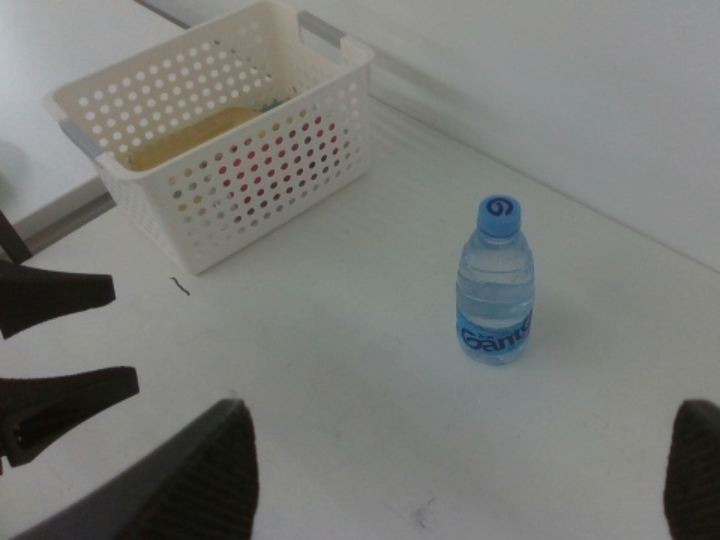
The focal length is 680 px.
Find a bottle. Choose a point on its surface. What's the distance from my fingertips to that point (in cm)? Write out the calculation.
Where the fingertips would meet: pixel (457, 456), depth ~ 11.9 cm
Bottle: pixel (494, 282), depth ~ 51.1 cm
Ahead = object depth - fingertip depth = 51.1 - 11.9 = 39.2 cm
Right of the fingertips ~ 5.2 cm
Down from the fingertips ~ -2.5 cm
Total distance = sqrt(ahead**2 + right**2 + down**2) = sqrt(39.2**2 + 5.2**2 + (-2.5)**2) = 39.6 cm
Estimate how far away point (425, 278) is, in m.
0.659
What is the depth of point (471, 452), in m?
0.534
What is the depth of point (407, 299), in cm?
64.2
